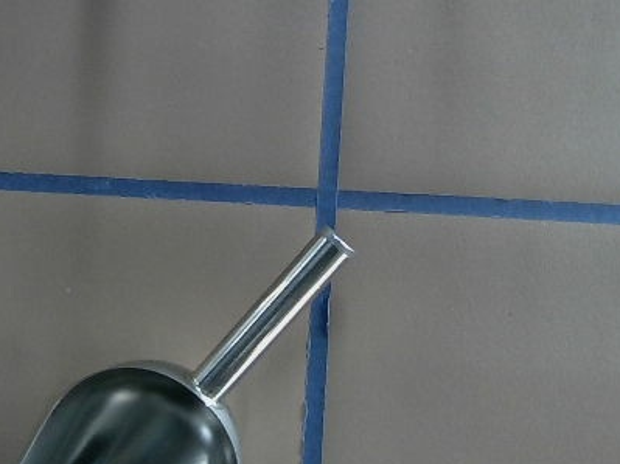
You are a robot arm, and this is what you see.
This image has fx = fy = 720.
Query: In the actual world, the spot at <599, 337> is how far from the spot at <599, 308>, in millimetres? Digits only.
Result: 15
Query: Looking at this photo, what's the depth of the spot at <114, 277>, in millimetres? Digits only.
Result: 375
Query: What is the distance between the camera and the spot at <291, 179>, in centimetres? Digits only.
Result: 37.9
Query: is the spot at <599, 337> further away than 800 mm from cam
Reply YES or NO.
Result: NO.
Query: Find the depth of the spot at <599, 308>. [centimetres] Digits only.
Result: 37.9
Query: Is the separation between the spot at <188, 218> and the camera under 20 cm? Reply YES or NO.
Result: NO.
